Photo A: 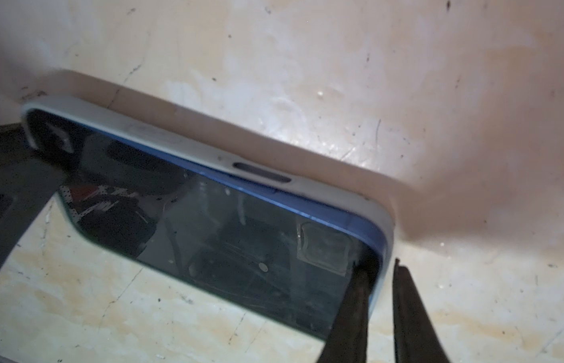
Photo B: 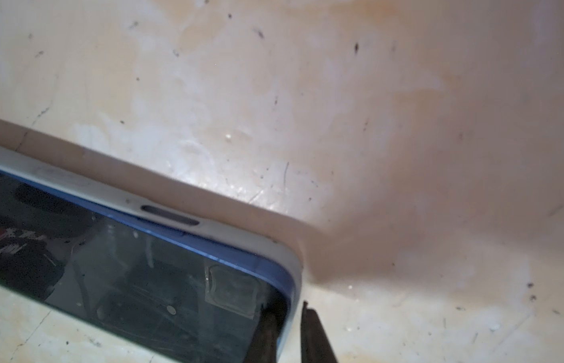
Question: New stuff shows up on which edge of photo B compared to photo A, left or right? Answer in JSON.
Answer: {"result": "right"}

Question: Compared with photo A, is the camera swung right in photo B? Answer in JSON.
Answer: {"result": "yes"}

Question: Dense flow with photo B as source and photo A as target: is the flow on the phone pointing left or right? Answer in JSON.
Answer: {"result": "right"}

